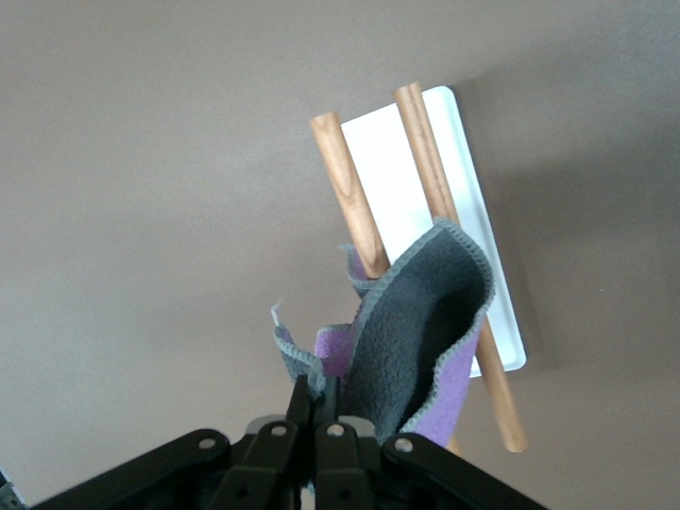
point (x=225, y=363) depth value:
0.425 meters
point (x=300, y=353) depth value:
0.153 meters
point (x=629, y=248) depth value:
0.311 meters
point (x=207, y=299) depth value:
0.404 meters
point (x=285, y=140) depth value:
0.339 meters
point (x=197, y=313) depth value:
0.412 meters
